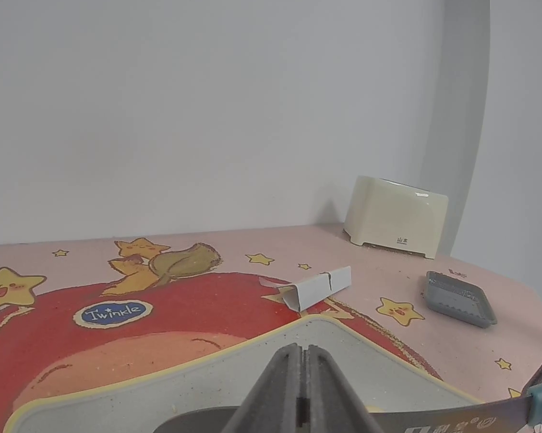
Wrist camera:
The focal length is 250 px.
What distance separates the cream toaster @ (395, 215) from the camera, in centimetres? 52.7 cm
Estimate how far from the lens the spot at pixel (206, 275) is. In centimetres, please. 28.7 cm
If you stretched a string from the spot at pixel (209, 267) straight to the dark shallow tray @ (457, 300), how long would it be, in centimetres? 35.6 cm
Does the spot at pixel (260, 168) lie farther from the camera than the dark shallow tray @ (457, 300)? yes
Give the range difference of the spot at pixel (367, 147) relative to the spot at pixel (427, 392). In centimetres, please. 65.3 cm
How far back from the lens is the spot at pixel (306, 259), in centimetres? 40.4 cm
Find the depth of the spot at pixel (209, 267). In centimetres, please. 30.9 cm
What's the depth of the spot at pixel (389, 379) in this frame, in centimetres? 15.6 cm
